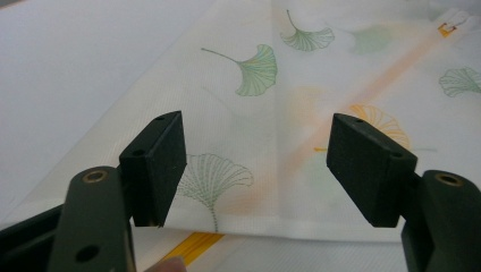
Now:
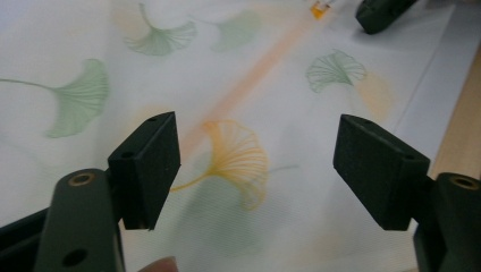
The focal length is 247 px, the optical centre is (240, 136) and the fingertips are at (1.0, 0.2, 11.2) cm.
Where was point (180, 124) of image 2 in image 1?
[332, 103]
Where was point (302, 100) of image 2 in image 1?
[437, 100]
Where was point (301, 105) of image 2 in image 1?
[436, 105]
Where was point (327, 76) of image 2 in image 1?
[460, 85]
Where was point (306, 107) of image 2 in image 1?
[442, 106]
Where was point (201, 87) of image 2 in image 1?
[344, 79]
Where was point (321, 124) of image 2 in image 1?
[457, 122]
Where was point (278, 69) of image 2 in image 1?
[411, 74]
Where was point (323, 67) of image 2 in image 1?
[456, 77]
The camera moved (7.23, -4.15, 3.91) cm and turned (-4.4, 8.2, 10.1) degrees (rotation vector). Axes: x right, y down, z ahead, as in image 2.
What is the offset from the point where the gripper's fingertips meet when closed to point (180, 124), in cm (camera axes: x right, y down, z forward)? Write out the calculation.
Same point in image 1: (332, 103)
Lens distortion: small
With the camera's turn undone = (332, 103) rotated by (4.4, -8.2, -10.1) degrees = (286, 73)
Shift in x = 286 - 180 = 106 px
Pixels from centre = 286 - 240 = 46 px
Depth = (focal length × move right - pixels from centre × move ahead) / shift = (247 × 7.23 - 46 × 3.91) / 106 = (1785.81 - 179.86) / 106 = 1605.95 / 106 = 15.2 cm
Right of the camera = (x - centre x) × depth / focal length = (180 - 240) × 15.2 / 247 = -3.7 cm
Down from the camera = (y - centre y) × depth / focal length = (124 - 136) × 15.2 / 247 = -0.7 cm
Offset = (right, down, depth) - fingertips = (-3.7, -0.7, 15.2) - (1.0, 0.2, 11.2) = (-4.7, -0.9, 4.0) cm
If I closed now, would that point be between the fingertips? no
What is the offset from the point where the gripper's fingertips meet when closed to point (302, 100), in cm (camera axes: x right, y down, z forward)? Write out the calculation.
Same point in image 1: (437, 100)
Lens distortion: small
With the camera's turn undone = (437, 100) rotated by (4.4, -8.2, -10.1) degrees = (378, 56)
Shift in x = 378 - 302 = 76 px
Pixels from centre = 378 - 240 = 138 px
Depth = (focal length × move right - pixels from centre × move ahead) / shift = (247 × 7.23 - 138 × 3.91) / 76 = (1785.81 - 539.58) / 76 = 1246.23 / 76 = 16.4 cm
Right of the camera = (x - centre x) × depth / focal length = (302 - 240) × 16.4 / 247 = 4.1 cm
Down from the camera = (y - centre y) × depth / focal length = (100 - 136) × 16.4 / 247 = -2.4 cm
Offset = (right, down, depth) - fingertips = (4.1, -2.4, 16.4) - (1.0, 0.2, 11.2) = (3.1, -2.6, 5.2) cm
If I closed now, would that point be between the fingertips? no
